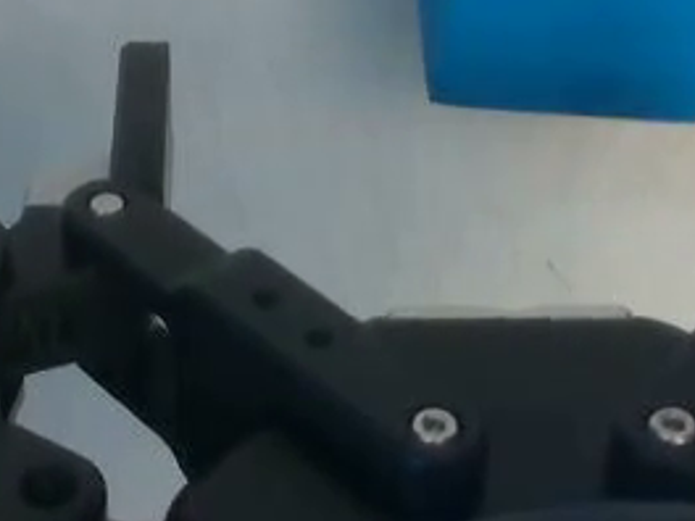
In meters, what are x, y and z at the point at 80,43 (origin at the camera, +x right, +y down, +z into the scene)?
(-0.057, -0.047, 0.343)

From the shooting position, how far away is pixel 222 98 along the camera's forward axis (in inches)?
13.82

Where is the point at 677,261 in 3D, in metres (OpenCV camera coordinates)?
(0.077, 0.000, 0.379)

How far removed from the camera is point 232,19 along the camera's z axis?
1.113 feet

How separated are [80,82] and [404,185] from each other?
0.08 m

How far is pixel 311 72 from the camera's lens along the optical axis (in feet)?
1.14

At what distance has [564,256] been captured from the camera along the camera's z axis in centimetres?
37.8

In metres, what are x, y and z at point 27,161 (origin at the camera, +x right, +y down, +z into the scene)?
(-0.073, -0.023, 0.362)

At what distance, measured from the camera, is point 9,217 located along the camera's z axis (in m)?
0.37

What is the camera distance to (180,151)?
14.16 inches

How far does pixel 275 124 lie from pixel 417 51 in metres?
0.04

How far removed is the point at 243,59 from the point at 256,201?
0.124 ft

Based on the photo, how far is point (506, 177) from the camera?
14.35 inches

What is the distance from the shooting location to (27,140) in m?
0.36

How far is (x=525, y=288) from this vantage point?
384 millimetres
